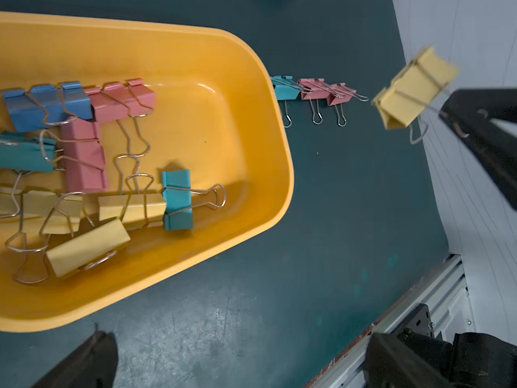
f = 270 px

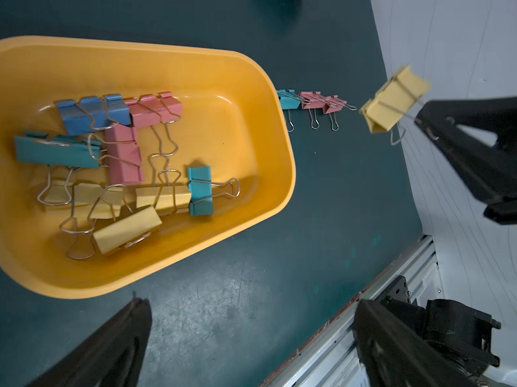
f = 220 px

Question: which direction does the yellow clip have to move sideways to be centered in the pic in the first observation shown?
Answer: left

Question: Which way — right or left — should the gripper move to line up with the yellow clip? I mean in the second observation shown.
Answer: right

